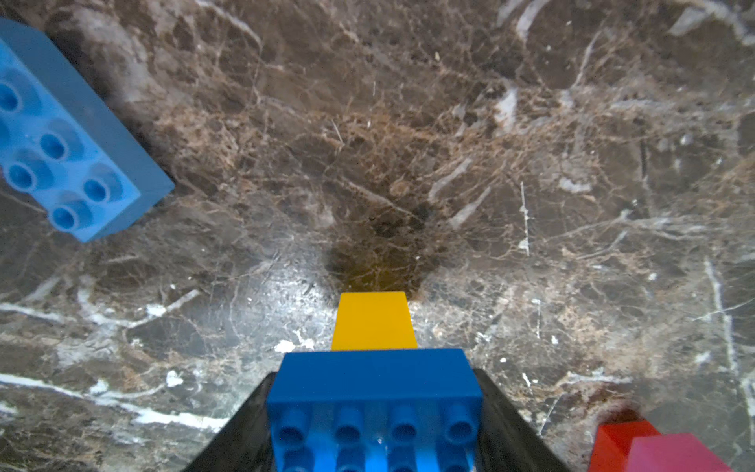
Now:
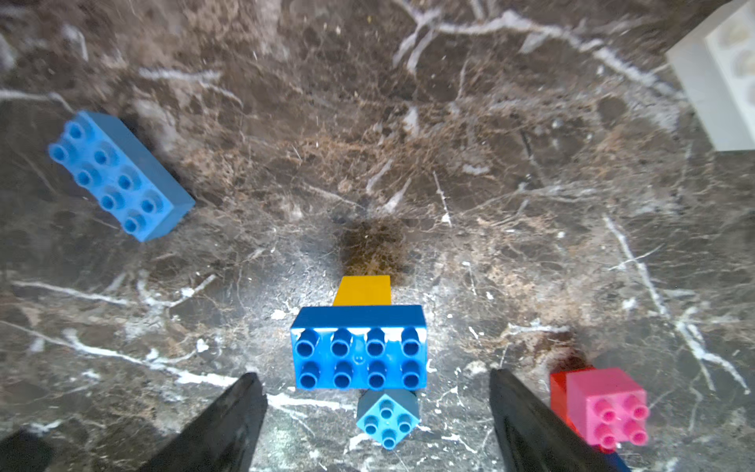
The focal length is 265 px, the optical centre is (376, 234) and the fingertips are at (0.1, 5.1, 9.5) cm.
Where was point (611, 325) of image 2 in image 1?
[677, 378]
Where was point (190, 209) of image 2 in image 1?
[165, 196]
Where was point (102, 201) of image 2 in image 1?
[11, 174]
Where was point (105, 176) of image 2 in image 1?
[17, 131]
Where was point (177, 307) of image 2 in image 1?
[140, 329]
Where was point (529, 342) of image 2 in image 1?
[586, 392]
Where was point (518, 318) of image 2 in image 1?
[580, 367]
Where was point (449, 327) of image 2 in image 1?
[500, 372]
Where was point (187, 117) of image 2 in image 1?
[169, 52]
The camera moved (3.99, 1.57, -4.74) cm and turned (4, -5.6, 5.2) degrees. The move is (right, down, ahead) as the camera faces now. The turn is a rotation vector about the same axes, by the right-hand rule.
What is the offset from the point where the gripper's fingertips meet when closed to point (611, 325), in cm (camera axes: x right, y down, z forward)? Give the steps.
In image 1: (677, 378)
Lens distortion: small
With the camera's turn undone = (677, 378) rotated by (-4, 5.6, -5.2) degrees = (775, 390)
Parallax in x = 775 − 611 = 164 px
Pixels from centre = 775 − 376 = 399 px
Depth = (focal length × move right − pixels from centre × move ahead) ÷ parallax = (265 × 3.99 − 399 × (-4.74)) ÷ 164 = (1057.35 − (-1891.26)) ÷ 164 = 2948.61 ÷ 164 = 18.0 cm
Right of the camera ≈ 16.1 cm
Down from the camera ≈ 5.7 cm
From the fingertips = (right, down, depth) − fingertips = (16.1, 5.7, 18.0) − (0.1, 5.1, 9.5) = (16.0, 0.6, 8.5) cm
Between the fingers? no
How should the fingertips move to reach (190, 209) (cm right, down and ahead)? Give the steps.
In image 1: (165, 196)
Lens distortion: small
With the camera's turn undone = (165, 196) rotated by (-4, 5.6, -5.2) degrees = (204, 233)
Parallax in y = 233 − 209 = 24 px
Pixels from centre = 233 − 234 = -1 px
Depth = (focal length × move down − pixels from centre × move ahead) ÷ parallax = (265 × 1.57 − (-1) × (-4.74)) ÷ 24 = (416.05 − 4.74) ÷ 24 = 411.31 ÷ 24 = 17.1 cm
Right of the camera = (x − centre x) × depth ÷ focal length = (190 − 376) × 17.1 ÷ 265 = -12.0 cm
Down from the camera = (y − centre y) × depth ÷ focal length = (209 − 234) × 17.1 ÷ 265 = -1.6 cm
From the fingertips = (right, down, depth) − fingertips = (-12.0, -1.6, 17.1) − (0.1, 5.1, 9.5) = (-12.1, -6.7, 7.6) cm
Between the fingers? no
